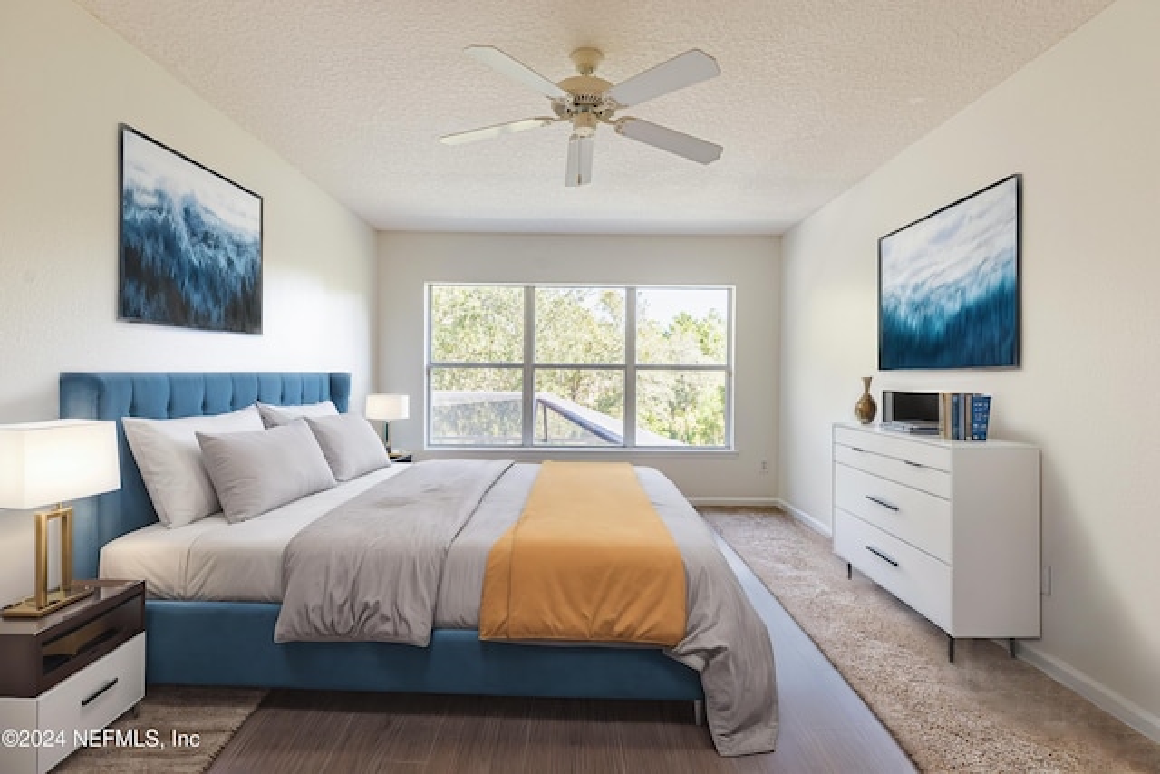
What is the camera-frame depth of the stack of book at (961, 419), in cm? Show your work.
Edge pixels: (938, 416), (990, 416)
Physical size parallel to the image plane ≈ 22.4 cm
Apparent size = 990 - 938 = 52 px
Focal length ≈ 580 px
Depth = focal length · physical size / apparent size = 580 · 22.4 / 52 = 249.8 cm
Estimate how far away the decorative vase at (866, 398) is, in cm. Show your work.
Edge pixels: (865, 376), (865, 424)
Physical size parallel to the image plane ≈ 29.1 cm
Apparent size = 424 - 376 = 48 px
Depth = focal length · physical size / apparent size = 580 · 29.1 / 48 = 351.6 cm
